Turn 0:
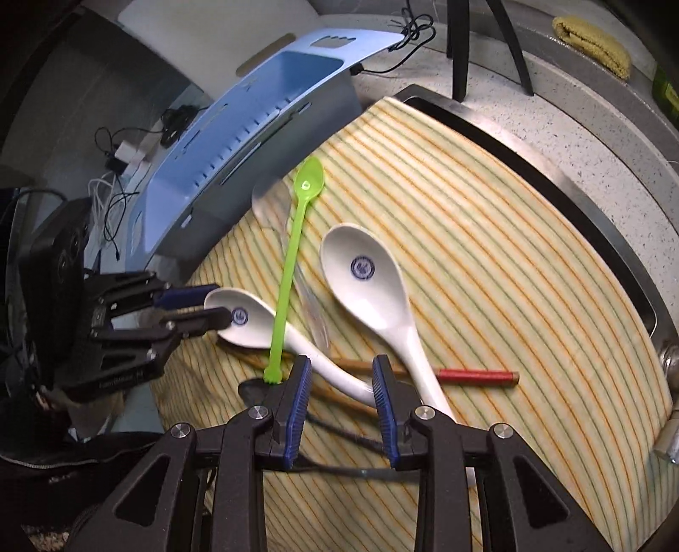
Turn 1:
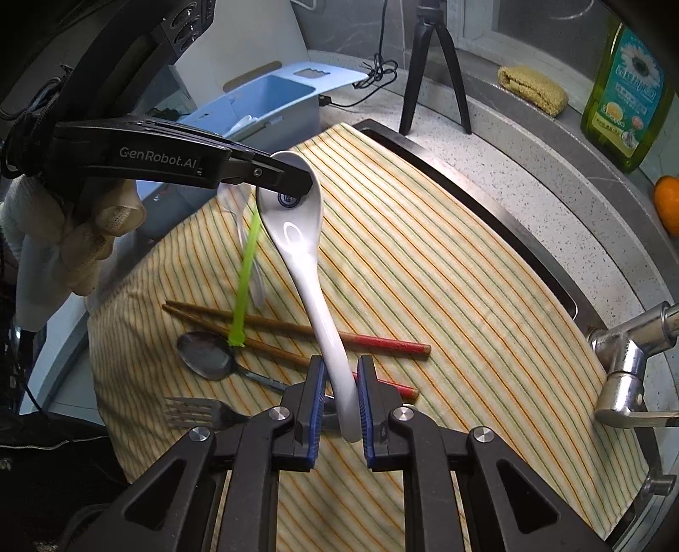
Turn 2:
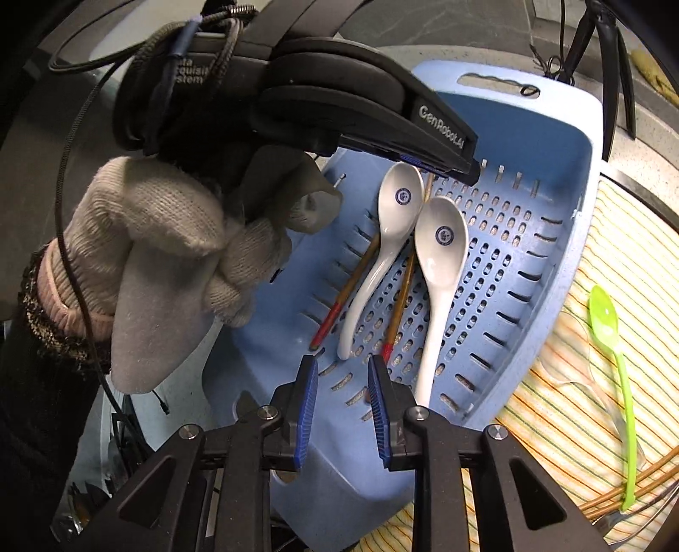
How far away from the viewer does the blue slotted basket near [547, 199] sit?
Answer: 16.0cm
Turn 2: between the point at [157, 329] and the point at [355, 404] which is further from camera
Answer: the point at [355, 404]
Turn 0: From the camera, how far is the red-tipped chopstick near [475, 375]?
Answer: 12.3cm
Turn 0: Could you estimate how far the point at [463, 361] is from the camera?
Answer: 13.2cm
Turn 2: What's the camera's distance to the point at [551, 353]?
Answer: 12.2cm
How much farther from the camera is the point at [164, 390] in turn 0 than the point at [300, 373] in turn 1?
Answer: 6.7cm
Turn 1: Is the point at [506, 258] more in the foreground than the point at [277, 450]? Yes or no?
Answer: no
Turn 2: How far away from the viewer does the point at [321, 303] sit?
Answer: 23.1cm
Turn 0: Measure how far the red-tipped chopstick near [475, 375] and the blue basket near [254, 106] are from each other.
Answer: 38.2cm
